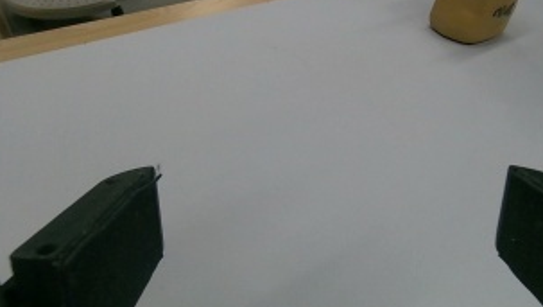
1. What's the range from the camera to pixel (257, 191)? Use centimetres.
24 centimetres
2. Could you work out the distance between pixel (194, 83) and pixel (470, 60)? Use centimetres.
26 centimetres
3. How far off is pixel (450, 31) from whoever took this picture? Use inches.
15 inches
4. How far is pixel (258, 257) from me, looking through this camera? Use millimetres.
207 millimetres
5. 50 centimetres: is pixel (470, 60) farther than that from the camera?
No
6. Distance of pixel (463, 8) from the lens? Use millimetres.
367 millimetres
